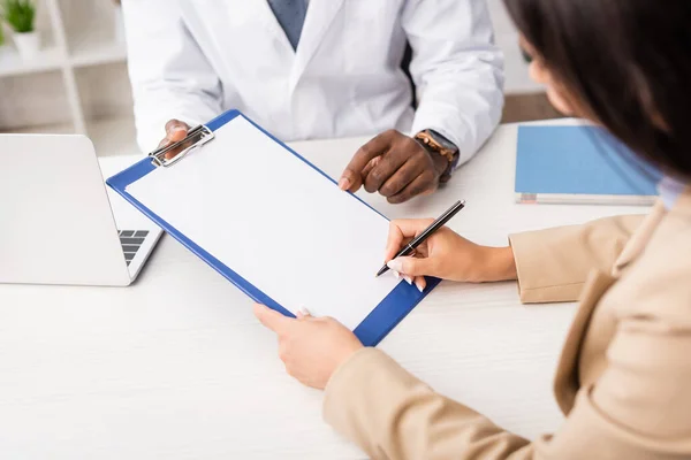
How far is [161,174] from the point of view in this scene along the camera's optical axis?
941 mm

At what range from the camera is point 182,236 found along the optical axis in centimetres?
87

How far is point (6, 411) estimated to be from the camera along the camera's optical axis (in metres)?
0.80

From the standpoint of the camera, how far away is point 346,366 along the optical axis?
74 centimetres

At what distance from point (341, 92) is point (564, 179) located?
51cm

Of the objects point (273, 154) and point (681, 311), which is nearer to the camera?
point (681, 311)

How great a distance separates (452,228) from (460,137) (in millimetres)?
193

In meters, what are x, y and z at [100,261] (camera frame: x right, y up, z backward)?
(-0.31, -0.04, -0.94)

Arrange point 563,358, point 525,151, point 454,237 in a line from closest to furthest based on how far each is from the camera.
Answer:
point 563,358 < point 454,237 < point 525,151

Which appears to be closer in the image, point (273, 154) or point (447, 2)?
point (273, 154)

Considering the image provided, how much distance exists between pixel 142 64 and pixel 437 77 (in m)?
0.55

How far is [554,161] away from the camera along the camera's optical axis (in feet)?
3.68

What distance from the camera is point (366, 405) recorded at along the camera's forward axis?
0.70 m

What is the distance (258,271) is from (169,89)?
607mm

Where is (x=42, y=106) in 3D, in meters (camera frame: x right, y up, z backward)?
(-1.11, 0.45, -2.67)

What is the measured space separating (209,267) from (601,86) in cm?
62

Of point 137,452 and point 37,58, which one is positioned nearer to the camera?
point 137,452

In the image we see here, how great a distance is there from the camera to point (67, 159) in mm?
879

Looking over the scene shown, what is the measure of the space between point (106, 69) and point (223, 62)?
1375 millimetres

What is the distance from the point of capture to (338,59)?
1352 mm

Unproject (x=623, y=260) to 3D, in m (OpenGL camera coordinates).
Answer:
(0.25, -0.03, -0.66)

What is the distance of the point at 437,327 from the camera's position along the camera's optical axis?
2.81 ft

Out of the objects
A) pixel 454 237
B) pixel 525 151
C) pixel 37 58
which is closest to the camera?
pixel 454 237
